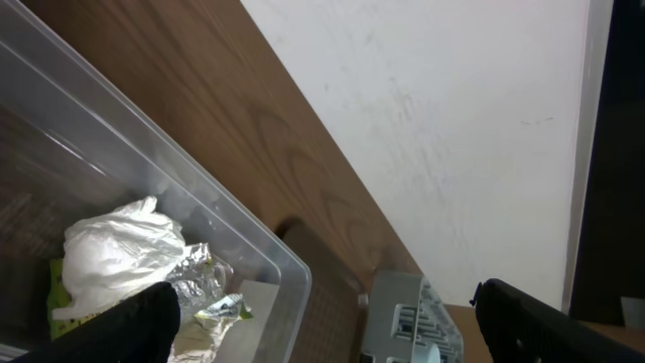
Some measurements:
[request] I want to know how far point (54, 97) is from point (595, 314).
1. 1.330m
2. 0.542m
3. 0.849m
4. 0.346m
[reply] 1
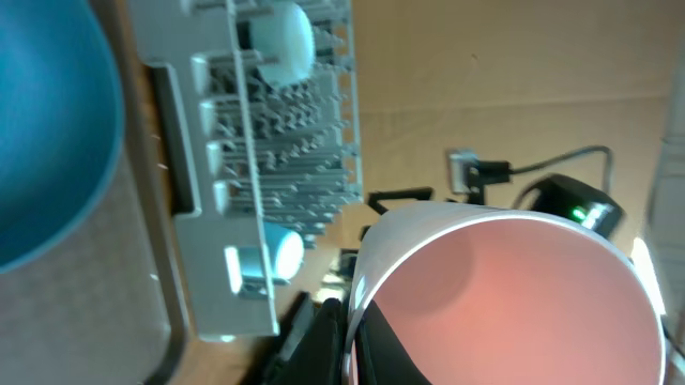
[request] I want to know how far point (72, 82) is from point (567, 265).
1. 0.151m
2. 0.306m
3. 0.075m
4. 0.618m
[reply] 2
